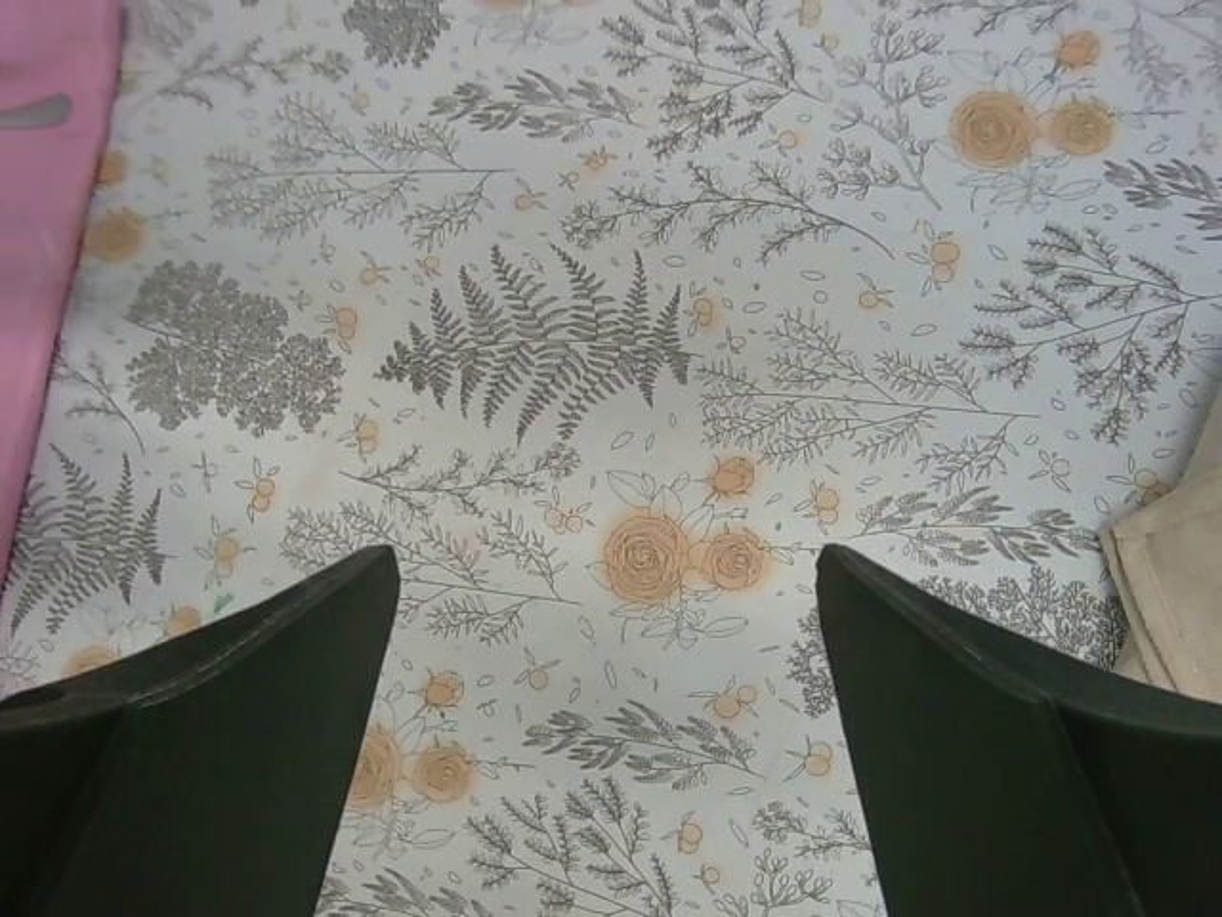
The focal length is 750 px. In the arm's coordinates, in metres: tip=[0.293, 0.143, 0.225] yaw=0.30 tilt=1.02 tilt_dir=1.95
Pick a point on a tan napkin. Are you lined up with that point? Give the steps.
Tan napkin: pixel (1165, 549)
Spot straight below the gripper: (665, 570)
Error right in the image ≈ 0.209 m
Error up in the image ≈ 0.009 m
Image right, in the arm's axes = (cos(yaw), sin(yaw)) = (cos(0.30), sin(0.30)) = (0.955, 0.296)
Image up, in the arm's axes = (-sin(yaw), cos(yaw)) = (-0.296, 0.955)
Move = error right * image right + error up * image up = 0.209 * (0.955, 0.296) + 0.009 * (-0.296, 0.955) = (0.197, 0.070) m
Target = tip + move = (0.293, 0.143) + (0.197, 0.070) = (0.490, 0.213) m
Length of the move = sqrt(0.197^2 + 0.070^2) = 0.209 m
Lined up (within 0.02 m)? 0.209 >= 0.02, so no
